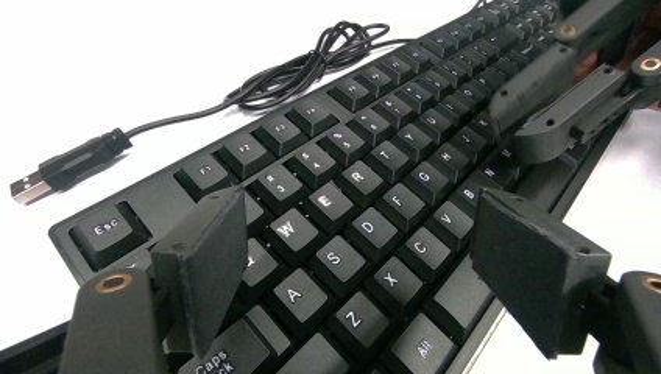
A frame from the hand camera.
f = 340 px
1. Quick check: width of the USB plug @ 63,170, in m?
0.012 m
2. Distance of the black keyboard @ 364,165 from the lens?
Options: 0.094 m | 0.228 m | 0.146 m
0.146 m
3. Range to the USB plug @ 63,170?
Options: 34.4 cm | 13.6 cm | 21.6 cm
13.6 cm
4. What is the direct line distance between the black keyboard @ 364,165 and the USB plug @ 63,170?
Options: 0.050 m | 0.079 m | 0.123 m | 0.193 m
0.123 m
